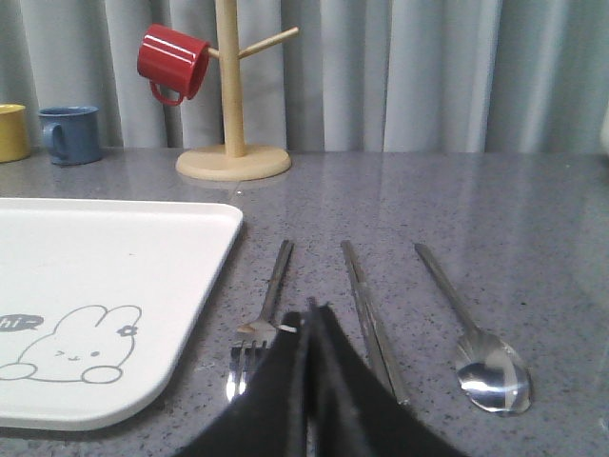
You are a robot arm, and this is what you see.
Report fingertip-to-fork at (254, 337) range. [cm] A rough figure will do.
Approx. 17 cm
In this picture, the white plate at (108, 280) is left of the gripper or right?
Left
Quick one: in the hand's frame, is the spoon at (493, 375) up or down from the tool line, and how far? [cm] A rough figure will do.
9 cm down
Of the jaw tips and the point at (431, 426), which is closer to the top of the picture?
The jaw tips
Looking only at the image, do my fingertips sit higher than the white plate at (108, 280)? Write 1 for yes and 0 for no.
0
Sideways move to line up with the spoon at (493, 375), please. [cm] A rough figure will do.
10 cm right
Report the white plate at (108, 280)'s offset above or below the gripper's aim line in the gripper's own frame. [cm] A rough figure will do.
9 cm down
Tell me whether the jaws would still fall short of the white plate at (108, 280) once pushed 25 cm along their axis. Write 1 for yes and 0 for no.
0
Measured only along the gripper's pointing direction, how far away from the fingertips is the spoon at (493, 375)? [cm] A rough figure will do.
Approx. 10 cm
